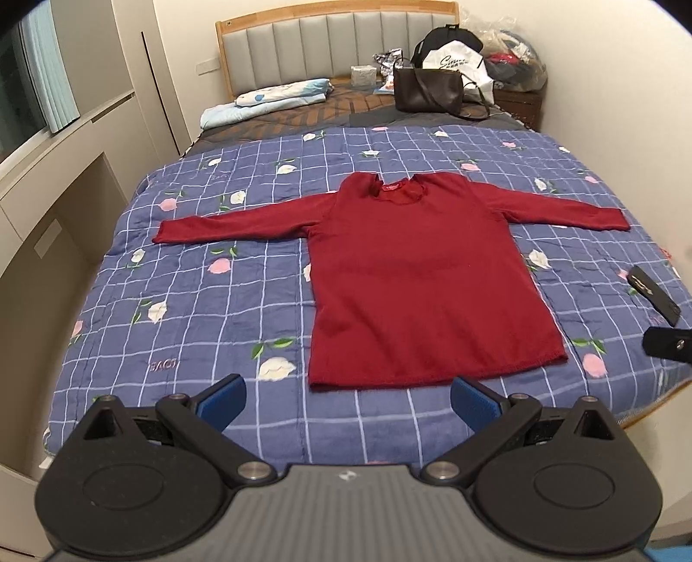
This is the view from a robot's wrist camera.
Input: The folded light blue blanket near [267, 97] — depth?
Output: 128.6 cm
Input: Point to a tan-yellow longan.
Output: not in this picture
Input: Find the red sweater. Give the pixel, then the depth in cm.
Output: [426, 276], 52.0 cm
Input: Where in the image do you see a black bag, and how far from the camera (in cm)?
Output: [447, 36], 123.1 cm
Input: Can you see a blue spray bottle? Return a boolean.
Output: false
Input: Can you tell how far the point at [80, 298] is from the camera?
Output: 140.4 cm
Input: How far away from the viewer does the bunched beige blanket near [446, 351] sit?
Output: not visible
